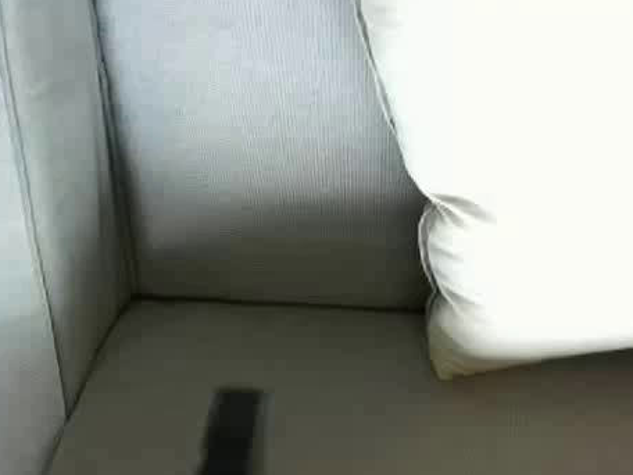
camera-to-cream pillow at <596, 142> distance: 65.1 centimetres
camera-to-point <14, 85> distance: 67.2 centimetres
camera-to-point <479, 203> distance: 68.0 centimetres
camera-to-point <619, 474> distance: 70.1 centimetres
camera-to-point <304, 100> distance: 77.5 centimetres
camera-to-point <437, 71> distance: 64.5 centimetres
